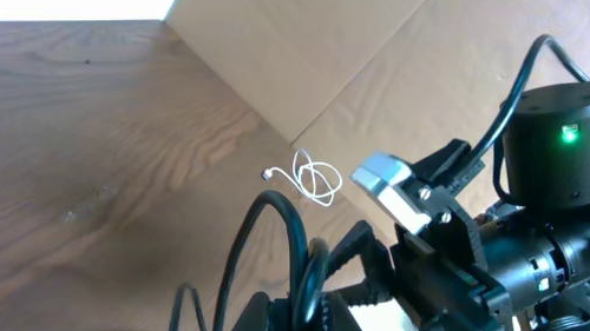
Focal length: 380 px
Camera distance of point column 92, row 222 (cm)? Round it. The depth is 44 cm.
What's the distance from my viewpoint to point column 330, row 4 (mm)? About 772 mm.
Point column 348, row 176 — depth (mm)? It's roughly 894 mm from the lens.
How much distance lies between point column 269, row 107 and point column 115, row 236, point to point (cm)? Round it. approx 52 cm
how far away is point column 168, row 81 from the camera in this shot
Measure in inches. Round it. I'd estimate 29 in.
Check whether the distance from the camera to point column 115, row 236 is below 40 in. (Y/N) Y
